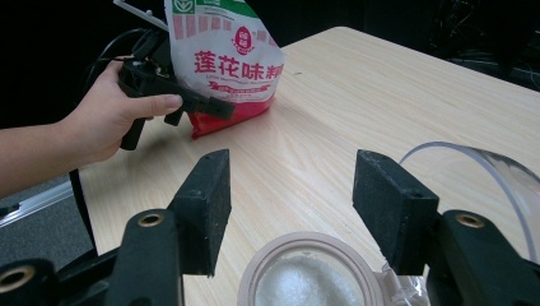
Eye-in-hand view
[request] Pixel 469,87 or the bag @ 223,58: which one is nearer the camera? Use a full sentence.
[reply] Comparing pixel 469,87 and the bag @ 223,58, the smaller distance from the camera belongs to the bag @ 223,58.
[request] is pixel 422,24 more distant from the lens than pixel 536,188
[reply] yes
[request] If I drew a straight line from pixel 383,200 to the bag @ 223,58, how long would it be? Use a full sentence.
[reply] Between pixel 383,200 and the bag @ 223,58, the distance is 0.271 meters.
[request] the depth at pixel 350,276? Use a full sentence.
[reply] From where the picture was taken, pixel 350,276 is about 0.161 meters away.
[request] Which of these is closer to the viewer: pixel 513,61 or pixel 383,200? Use a full sentence.
[reply] In the depth comparison of pixel 513,61 and pixel 383,200, the closer one is pixel 383,200.
[request] distance camera pixel 331,264
Use a full sentence.
[reply] The distance from the camera to pixel 331,264 is 0.169 meters.
[request] Pixel 331,264 and pixel 513,61: distance? Use a full sentence.
[reply] Going straight from pixel 331,264 to pixel 513,61 covers 1.721 meters.
